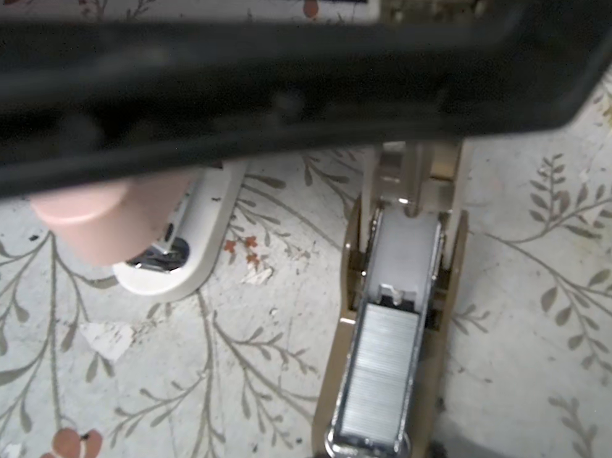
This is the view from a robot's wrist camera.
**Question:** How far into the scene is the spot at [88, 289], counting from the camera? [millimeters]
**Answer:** It's about 134 mm away.

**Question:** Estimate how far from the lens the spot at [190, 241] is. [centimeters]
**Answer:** Depth: 12.3 cm.

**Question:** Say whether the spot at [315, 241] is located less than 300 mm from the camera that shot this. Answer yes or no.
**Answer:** Yes.

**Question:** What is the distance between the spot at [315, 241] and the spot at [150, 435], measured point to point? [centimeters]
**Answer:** Approximately 6.3 cm.

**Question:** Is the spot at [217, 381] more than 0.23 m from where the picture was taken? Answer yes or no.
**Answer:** No.

